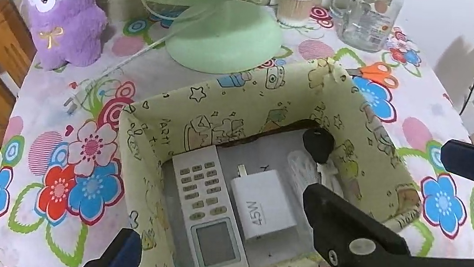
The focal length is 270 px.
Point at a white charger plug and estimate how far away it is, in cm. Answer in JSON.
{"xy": [260, 198], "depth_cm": 23.4}
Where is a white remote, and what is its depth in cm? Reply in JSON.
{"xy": [211, 224], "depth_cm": 22.9}
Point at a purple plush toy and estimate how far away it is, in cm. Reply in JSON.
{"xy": [67, 23], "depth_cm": 29.7}
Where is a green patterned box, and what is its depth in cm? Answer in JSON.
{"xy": [241, 106], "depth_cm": 23.7}
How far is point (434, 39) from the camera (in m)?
0.548
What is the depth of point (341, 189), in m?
0.256
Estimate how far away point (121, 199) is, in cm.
26.7
